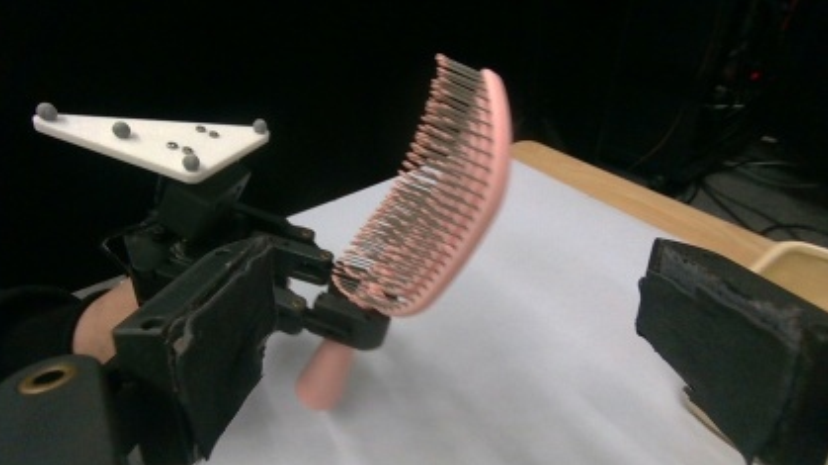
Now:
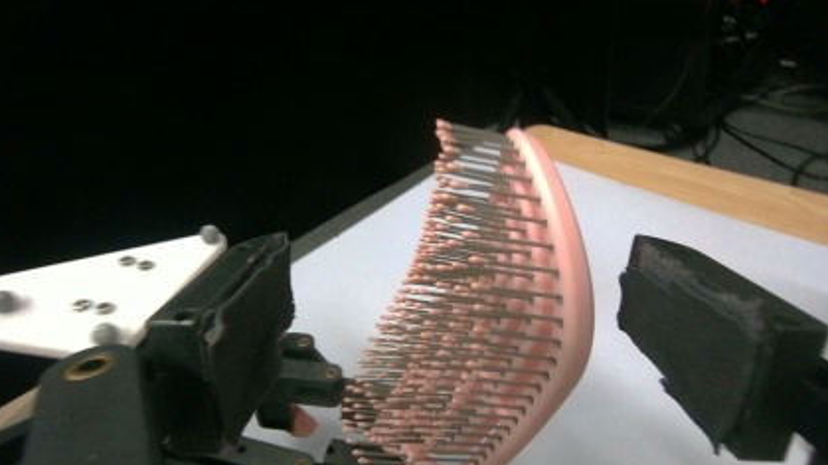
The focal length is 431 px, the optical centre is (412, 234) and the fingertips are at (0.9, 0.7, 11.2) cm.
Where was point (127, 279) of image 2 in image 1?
[200, 140]
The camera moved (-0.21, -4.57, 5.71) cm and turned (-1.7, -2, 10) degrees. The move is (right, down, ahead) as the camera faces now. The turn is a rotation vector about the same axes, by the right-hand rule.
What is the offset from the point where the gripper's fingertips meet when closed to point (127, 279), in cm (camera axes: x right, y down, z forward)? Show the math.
Match in image 1: (200, 140)
Lens distortion: small
Corrected for the turn = (200, 140) rotated by (1.7, 2, -10) degrees = (203, 165)
Parallax in y = 165 − 279 = -114 px
Pixels from centre = 165 − 234 = -69 px
Depth = (focal length × move down − pixels from centre × move ahead) ÷ parallax = (431 × (-4.57) − (-69) × 5.71) ÷ (-114) = (-1969.67 − (-393.99)) ÷ (-114) = -1575.68 ÷ (-114) = 13.8 cm
Right of the camera = (x − centre x) × depth ÷ focal length = (127 − 412) × 13.8 ÷ 431 = -9.1 cm
Down from the camera = (y − centre y) × depth ÷ focal length = (279 − 234) × 13.8 ÷ 431 = 1.4 cm
Offset = (right, down, depth) − fingertips = (-9.1, 1.4, 13.8) − (0.9, 0.7, 11.2) = (-10.0, 0.7, 2.6) cm
Would closing now pinch that exact spot? no
